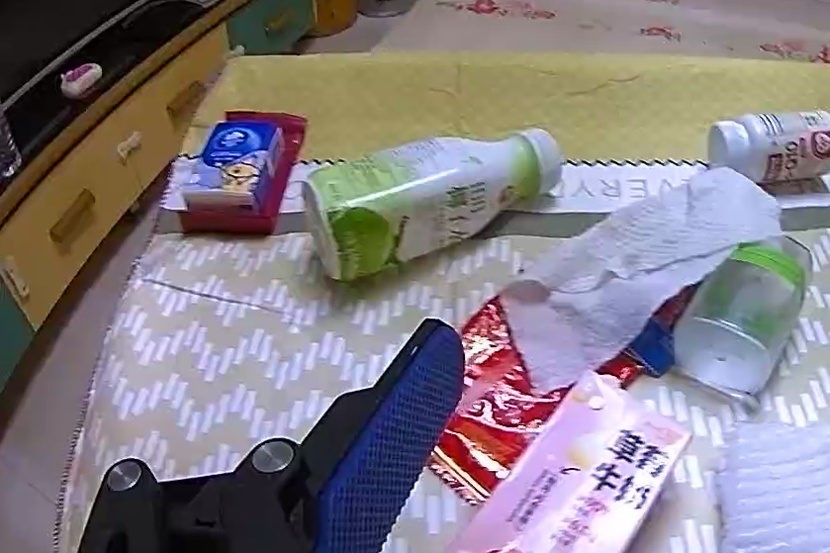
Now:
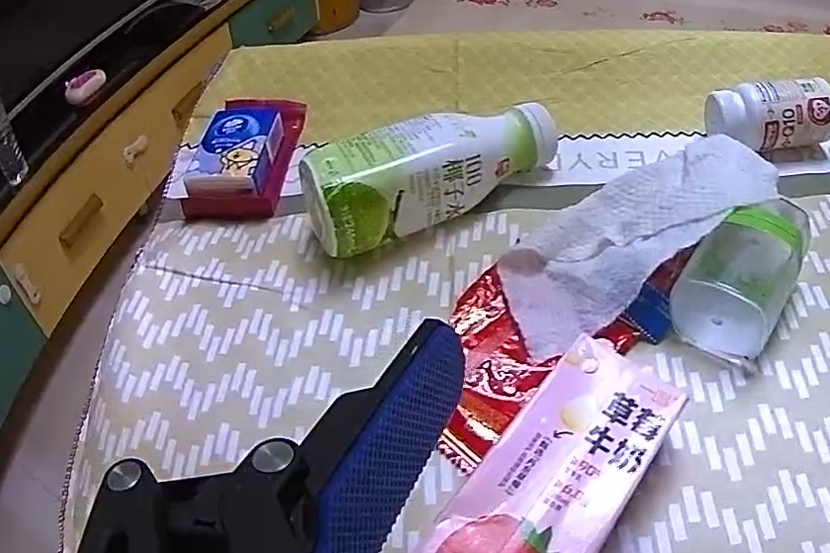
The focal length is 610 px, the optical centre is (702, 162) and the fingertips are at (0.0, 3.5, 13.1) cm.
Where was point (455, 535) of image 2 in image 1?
out of view
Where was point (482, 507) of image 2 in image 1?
[490, 543]
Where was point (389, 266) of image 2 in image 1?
[391, 290]
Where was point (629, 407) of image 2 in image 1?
[635, 444]
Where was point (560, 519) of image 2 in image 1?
out of view
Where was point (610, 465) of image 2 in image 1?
[617, 502]
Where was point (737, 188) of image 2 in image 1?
[741, 224]
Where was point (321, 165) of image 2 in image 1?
[324, 188]
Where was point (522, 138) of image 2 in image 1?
[527, 165]
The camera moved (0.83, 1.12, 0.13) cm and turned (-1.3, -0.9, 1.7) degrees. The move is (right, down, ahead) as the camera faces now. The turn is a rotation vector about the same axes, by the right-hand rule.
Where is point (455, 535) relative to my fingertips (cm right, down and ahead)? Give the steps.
Match in image 1: out of view, so can't triangulate
Depth ≈ 15.5 cm
Right of the camera ≈ -7.8 cm
Down from the camera ≈ 11.8 cm
Offset = (right, down, depth) − fingertips = (-7.8, 11.8, 15.5) − (0.0, 3.5, 13.1) = (-7.8, 8.3, 2.4) cm
Between the fingers? no
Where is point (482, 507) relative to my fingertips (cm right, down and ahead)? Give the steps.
Match in image 1: (490, 543)
Lens distortion: noticeable, but triangulation still works here
Corrected for the turn = (490, 543) rotated by (1.3, 0.9, -1.7) degrees = (514, 528)
Disparity in x = 514 − 482 = 32 px
Pixels from centre = 514 − 702 = -188 px
Depth = (focal length × move right − pixels from centre × move ahead) ÷ disparity = (610 × 0.83 − (-188) × 0.13) ÷ 32 = (506.3 − (-24.44)) ÷ 32 = 530.74 ÷ 32 = 16.6 cm
Right of the camera ≈ -7.2 cm
Down from the camera ≈ 11.3 cm
Offset = (right, down, depth) − fingertips = (-7.2, 11.3, 16.6) − (0.0, 3.5, 13.1) = (-7.2, 7.8, 3.5) cm
Between the fingers? no
